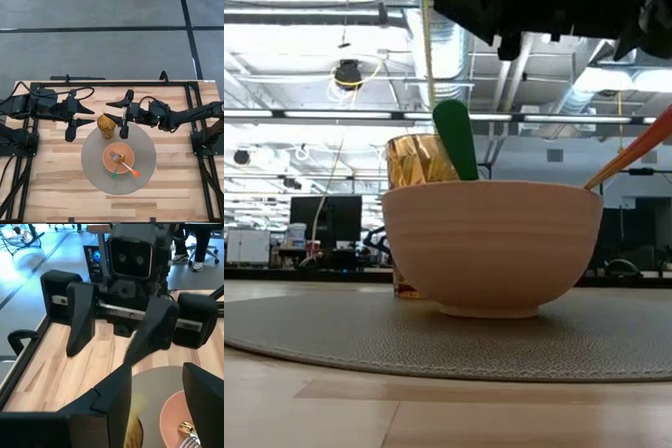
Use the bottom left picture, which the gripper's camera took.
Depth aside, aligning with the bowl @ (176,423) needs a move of 6.3 centimeters right and 24.8 centimeters down.
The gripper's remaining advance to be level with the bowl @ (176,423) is 22.9 centimeters.
